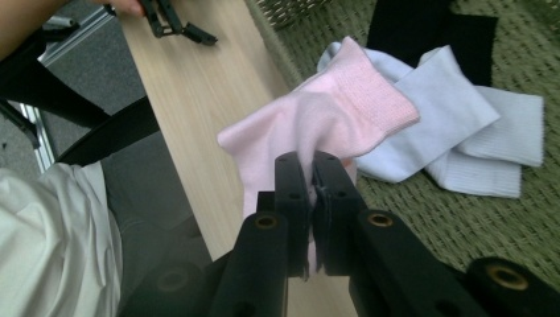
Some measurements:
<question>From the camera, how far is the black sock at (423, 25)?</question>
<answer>11.5 inches</answer>
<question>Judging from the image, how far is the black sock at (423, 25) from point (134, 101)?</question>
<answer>46.6 inches</answer>
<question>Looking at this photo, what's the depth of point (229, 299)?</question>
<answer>1.9 inches</answer>
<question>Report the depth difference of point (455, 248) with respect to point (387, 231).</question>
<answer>8.0 inches</answer>
